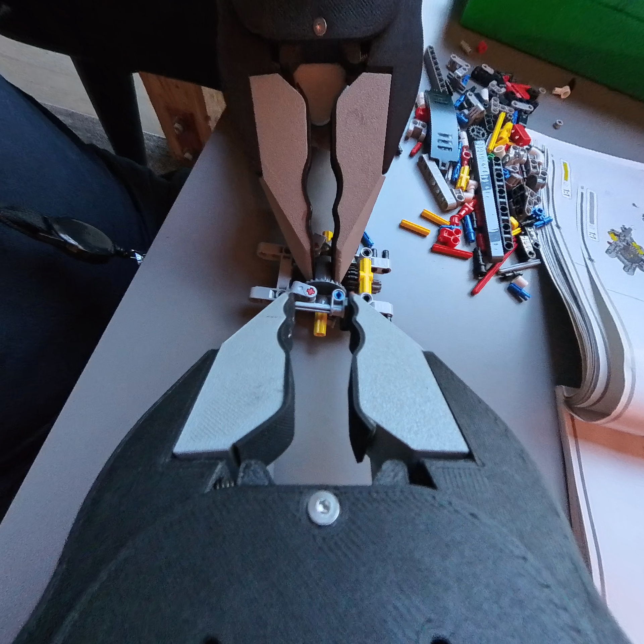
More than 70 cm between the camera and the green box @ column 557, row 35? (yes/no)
no

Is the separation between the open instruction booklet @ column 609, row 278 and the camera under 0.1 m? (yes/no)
no

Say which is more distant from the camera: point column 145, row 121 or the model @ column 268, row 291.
point column 145, row 121

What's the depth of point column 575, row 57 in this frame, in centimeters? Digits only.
30.0

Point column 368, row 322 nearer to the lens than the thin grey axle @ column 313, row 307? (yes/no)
yes

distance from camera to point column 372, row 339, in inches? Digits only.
3.9

